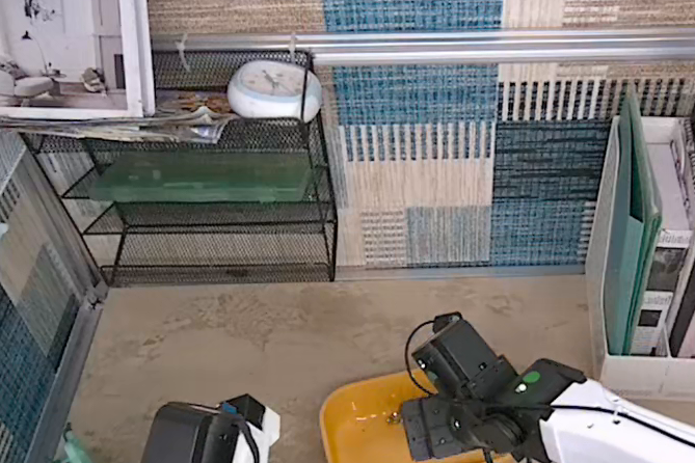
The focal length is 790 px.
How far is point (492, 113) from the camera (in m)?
1.066
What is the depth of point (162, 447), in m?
0.558
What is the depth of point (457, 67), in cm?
101.0
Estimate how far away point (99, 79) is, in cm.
81.3
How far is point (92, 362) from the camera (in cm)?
113.3
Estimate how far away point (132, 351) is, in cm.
114.5
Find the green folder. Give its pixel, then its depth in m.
(635, 237), 0.856 m
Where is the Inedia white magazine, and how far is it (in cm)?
(58, 22), 80.0 cm
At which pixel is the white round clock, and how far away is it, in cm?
(257, 86), 91.8 cm
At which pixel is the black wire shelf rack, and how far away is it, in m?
(144, 192), 0.951 m
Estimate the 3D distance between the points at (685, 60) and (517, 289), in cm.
40.4
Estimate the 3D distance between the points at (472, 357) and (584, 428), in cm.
14.0
